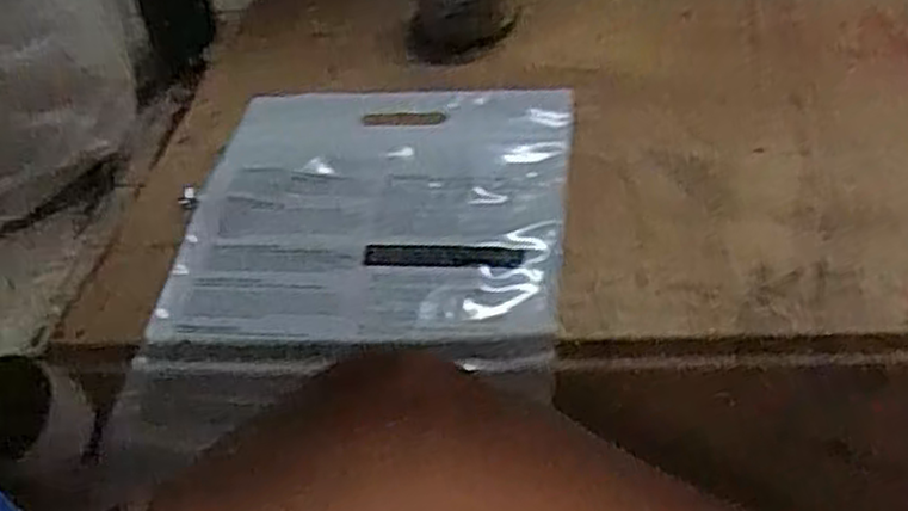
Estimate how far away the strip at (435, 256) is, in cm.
69.1
